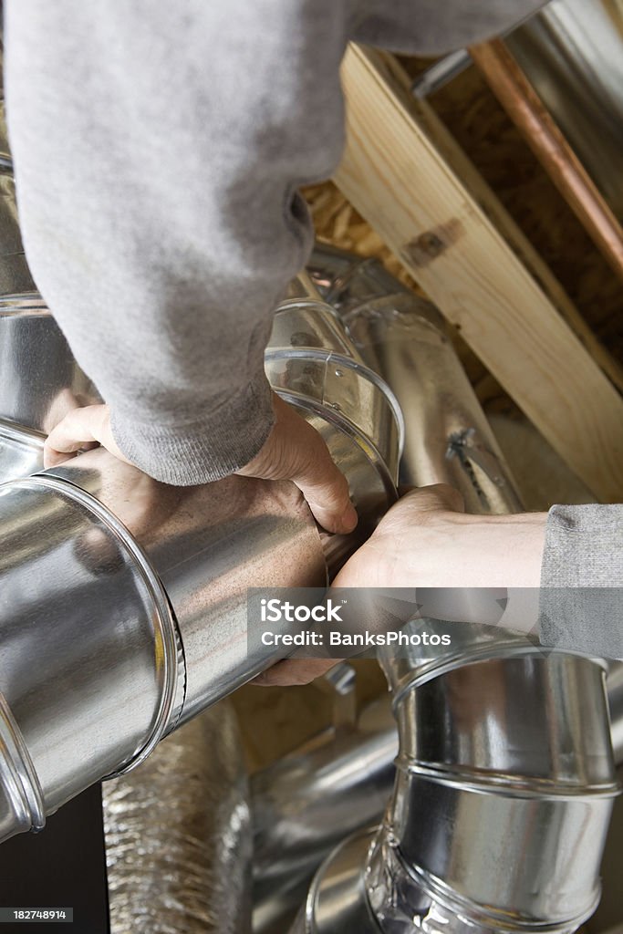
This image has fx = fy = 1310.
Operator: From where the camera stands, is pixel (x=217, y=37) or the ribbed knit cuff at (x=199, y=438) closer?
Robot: pixel (x=217, y=37)
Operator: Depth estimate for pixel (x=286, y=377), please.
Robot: 40.0 inches
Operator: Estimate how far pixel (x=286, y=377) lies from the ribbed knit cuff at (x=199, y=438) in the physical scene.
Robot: 10.3 inches
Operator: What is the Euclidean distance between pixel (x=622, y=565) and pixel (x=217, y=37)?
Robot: 16.6 inches
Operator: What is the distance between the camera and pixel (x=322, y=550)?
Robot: 37.8 inches
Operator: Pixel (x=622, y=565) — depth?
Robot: 33.1 inches
